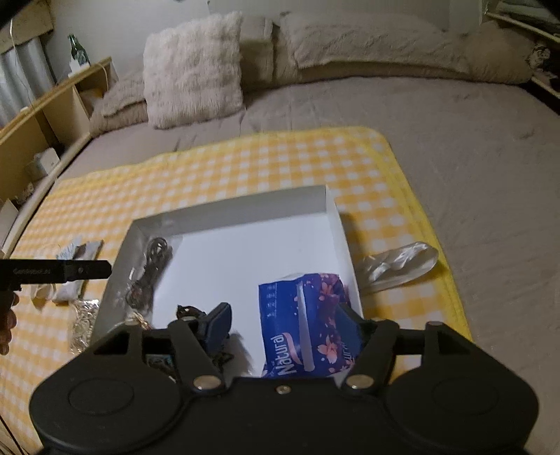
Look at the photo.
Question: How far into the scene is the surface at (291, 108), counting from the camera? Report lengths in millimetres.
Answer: I'd estimate 644 millimetres.

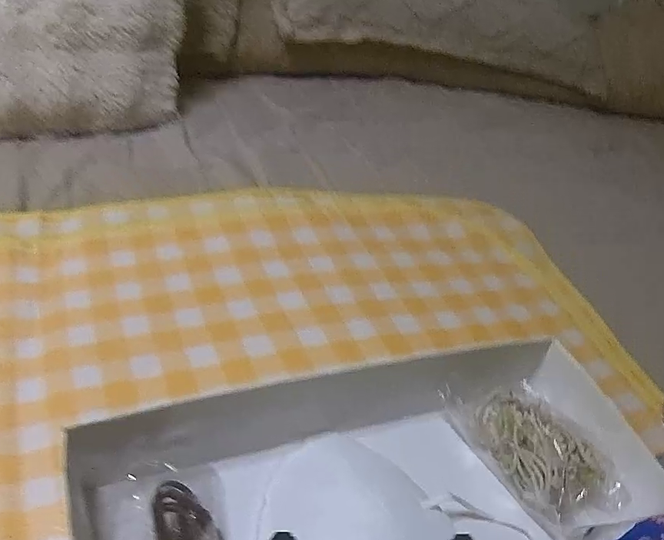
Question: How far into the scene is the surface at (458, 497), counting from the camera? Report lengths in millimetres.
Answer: I'd estimate 302 millimetres.

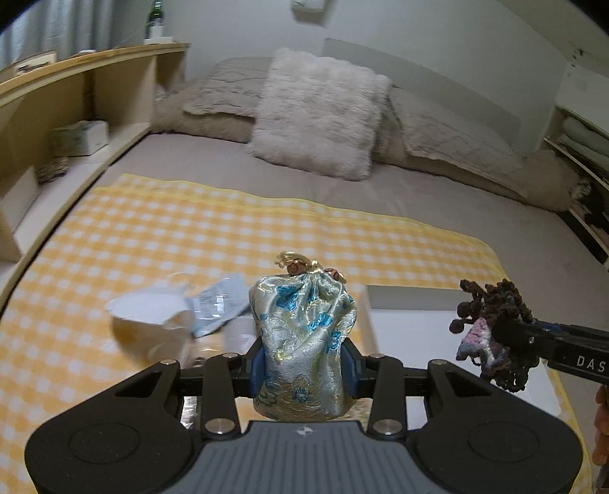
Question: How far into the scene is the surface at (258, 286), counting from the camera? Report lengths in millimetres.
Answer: I'd estimate 133 millimetres.

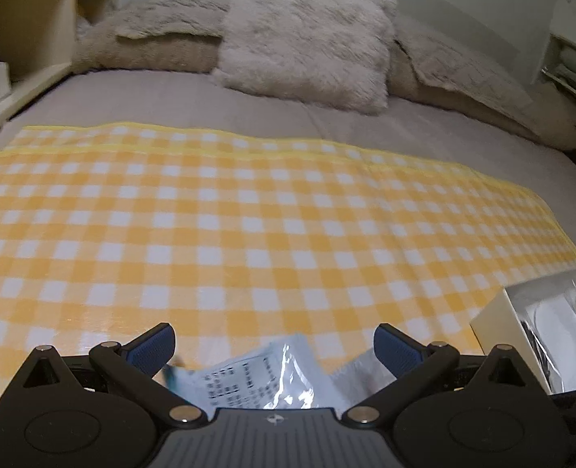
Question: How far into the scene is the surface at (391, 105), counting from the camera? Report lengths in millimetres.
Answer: I'd estimate 653 millimetres.

